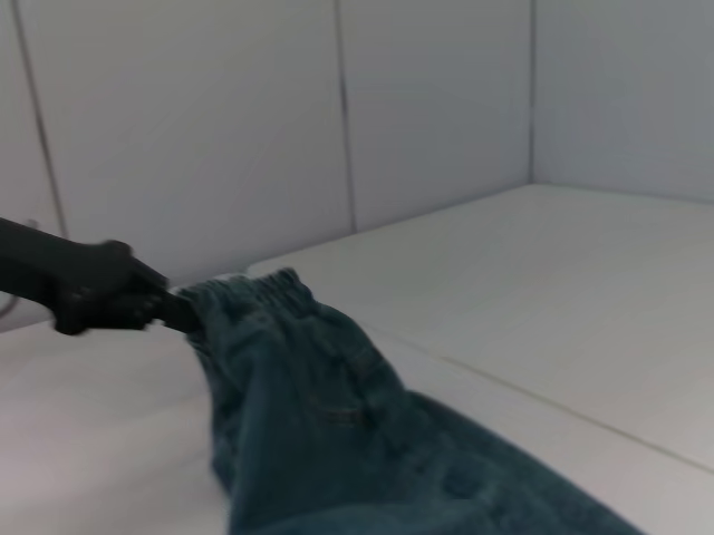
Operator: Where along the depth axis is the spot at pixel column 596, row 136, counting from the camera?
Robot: 104.5 centimeters
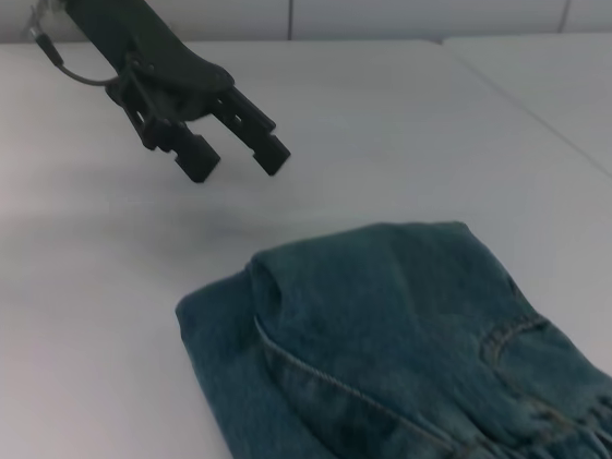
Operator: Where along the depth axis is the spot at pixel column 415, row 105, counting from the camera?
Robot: 69.9 centimeters
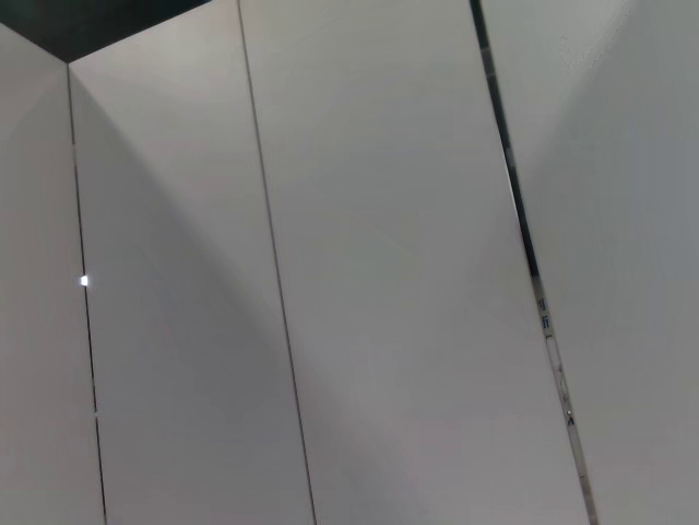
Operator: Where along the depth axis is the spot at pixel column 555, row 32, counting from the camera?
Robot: 71.6 centimeters
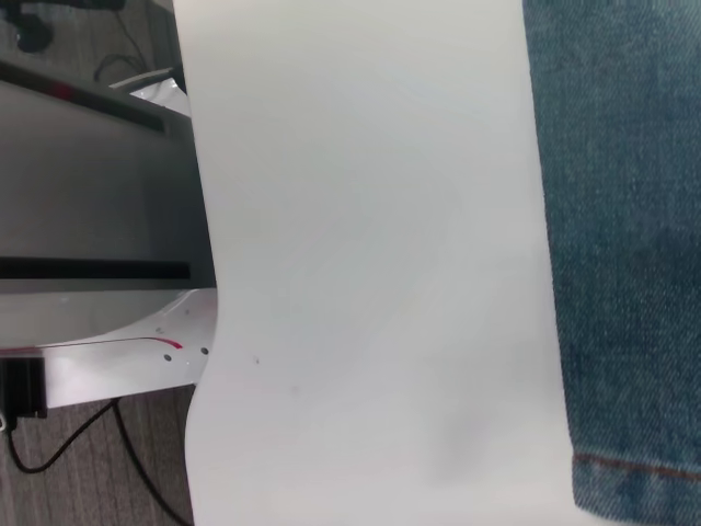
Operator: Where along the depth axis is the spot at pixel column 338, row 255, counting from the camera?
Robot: 23.1 centimeters
